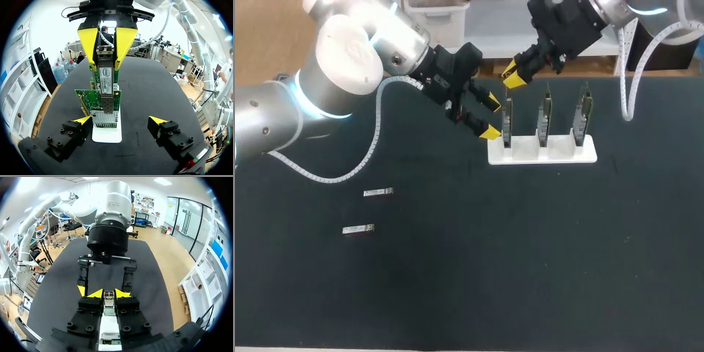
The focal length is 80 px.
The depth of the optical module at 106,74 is 7.8 cm.
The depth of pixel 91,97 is 10.6 cm.
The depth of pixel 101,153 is 14.0 cm.
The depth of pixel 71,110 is 22.4 cm.
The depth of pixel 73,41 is 201.1 cm.
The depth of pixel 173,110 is 25.0 cm.
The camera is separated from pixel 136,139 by 17.7 cm.
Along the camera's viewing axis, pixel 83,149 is 14.0 cm out.
